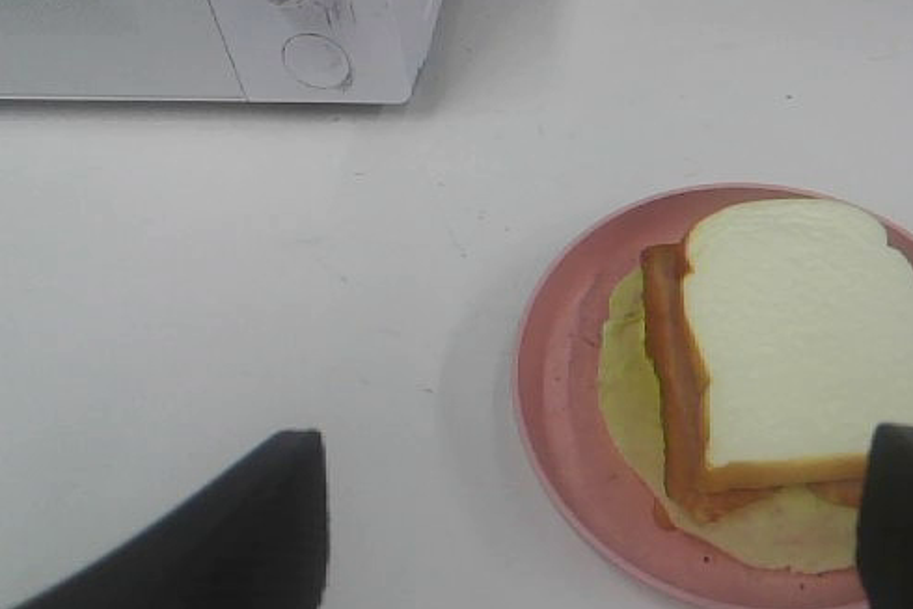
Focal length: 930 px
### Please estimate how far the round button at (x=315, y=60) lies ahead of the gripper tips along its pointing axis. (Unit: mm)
About 406 mm along the axis.

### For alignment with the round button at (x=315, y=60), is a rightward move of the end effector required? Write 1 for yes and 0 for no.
0

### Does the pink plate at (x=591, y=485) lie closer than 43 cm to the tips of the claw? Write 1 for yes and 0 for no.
1

